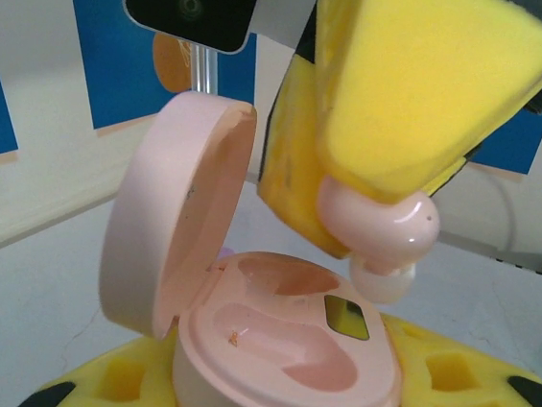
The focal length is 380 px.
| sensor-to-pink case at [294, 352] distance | 2.5 in. |
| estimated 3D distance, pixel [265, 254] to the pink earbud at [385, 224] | 1.8 in. |
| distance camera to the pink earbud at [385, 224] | 2.2 in. |
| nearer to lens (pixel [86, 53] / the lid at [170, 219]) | The lid at [170, 219]. |
